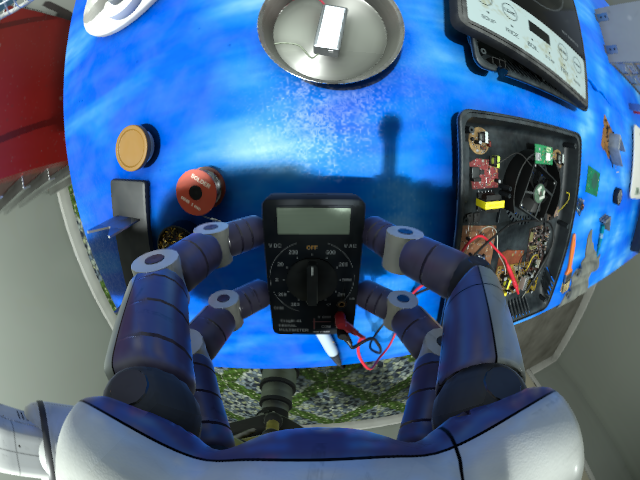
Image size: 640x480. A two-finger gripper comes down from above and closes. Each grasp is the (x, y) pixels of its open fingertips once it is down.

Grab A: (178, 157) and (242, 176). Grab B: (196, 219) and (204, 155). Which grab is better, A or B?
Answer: B

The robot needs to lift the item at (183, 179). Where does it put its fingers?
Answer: [[192, 160], [215, 216]]

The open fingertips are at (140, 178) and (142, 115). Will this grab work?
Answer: Yes

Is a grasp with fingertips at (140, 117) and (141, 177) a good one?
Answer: Yes

